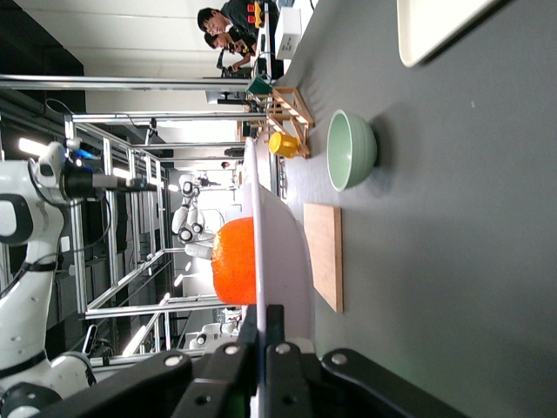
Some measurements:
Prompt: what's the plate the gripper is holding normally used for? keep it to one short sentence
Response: it's normally used for serving or holding food.

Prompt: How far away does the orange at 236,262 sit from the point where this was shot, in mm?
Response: 207

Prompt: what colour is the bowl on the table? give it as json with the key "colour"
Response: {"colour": "light green"}

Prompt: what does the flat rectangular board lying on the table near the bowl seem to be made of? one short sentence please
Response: it seems to be made of wood.

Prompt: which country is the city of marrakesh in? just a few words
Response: it's in morocco

